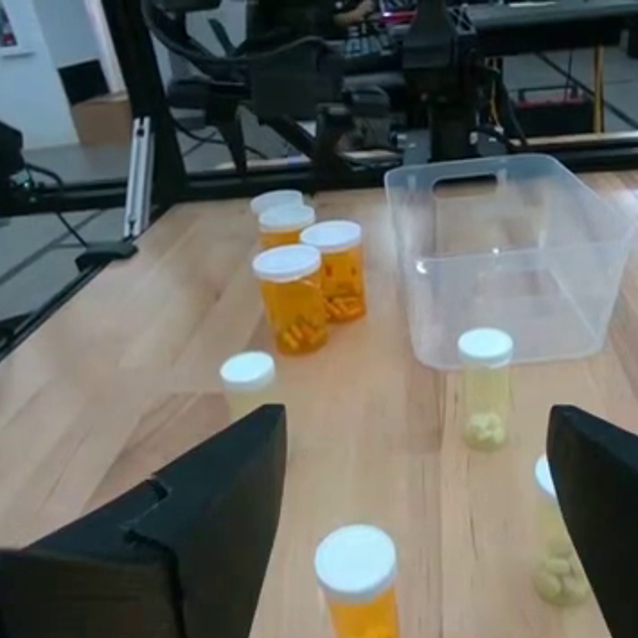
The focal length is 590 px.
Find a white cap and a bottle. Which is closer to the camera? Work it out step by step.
White cap: at (356, 558), depth ~ 17.6 cm
Bottle: at (484, 342), depth ~ 28.1 cm
Depths: 17.6 < 28.1
Closer to the camera: white cap
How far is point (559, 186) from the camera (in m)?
0.441
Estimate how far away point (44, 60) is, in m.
3.786
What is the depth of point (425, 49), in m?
0.599
